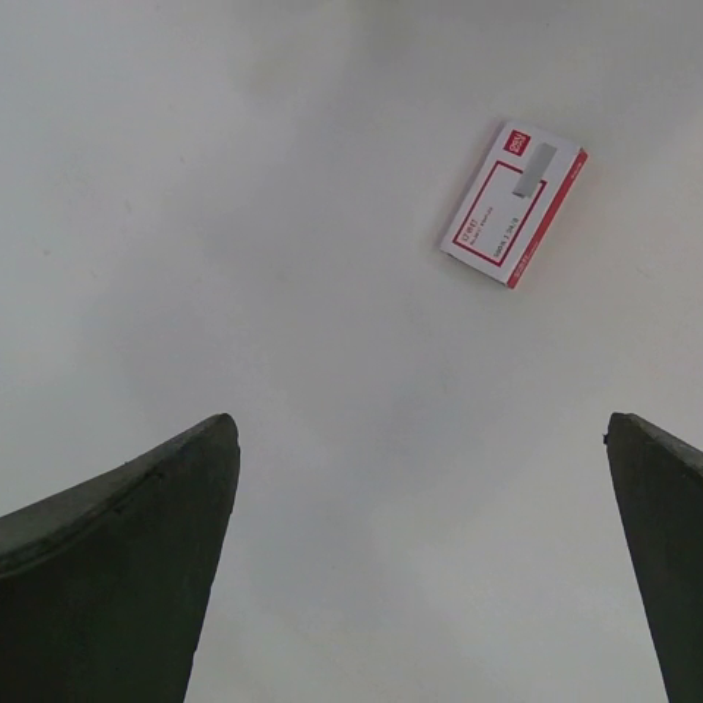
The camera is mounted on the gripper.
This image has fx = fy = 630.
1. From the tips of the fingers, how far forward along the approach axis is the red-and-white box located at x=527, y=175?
Roughly 16.5 centimeters ahead of the tips.
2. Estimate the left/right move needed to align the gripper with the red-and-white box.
Something like 4.7 centimeters to the right.
